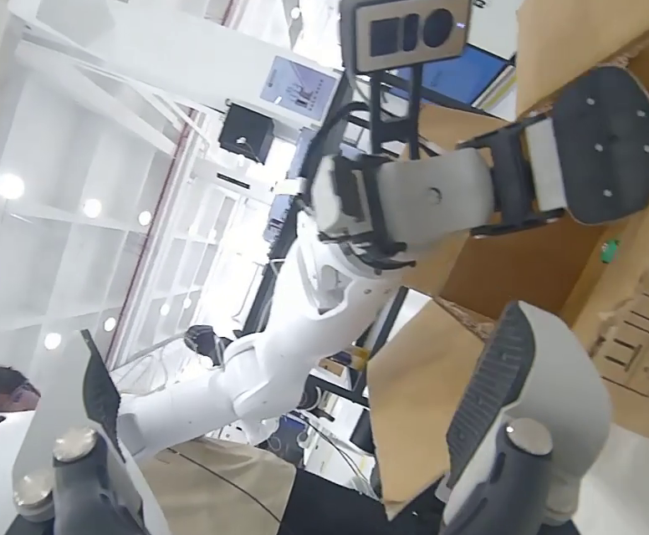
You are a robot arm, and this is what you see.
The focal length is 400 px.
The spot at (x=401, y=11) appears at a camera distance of 22 cm.
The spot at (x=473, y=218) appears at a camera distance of 22 cm.
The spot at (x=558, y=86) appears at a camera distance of 37 cm.
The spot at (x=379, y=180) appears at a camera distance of 23 cm.
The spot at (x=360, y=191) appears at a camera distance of 23 cm.
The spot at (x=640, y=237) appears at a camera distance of 22 cm.
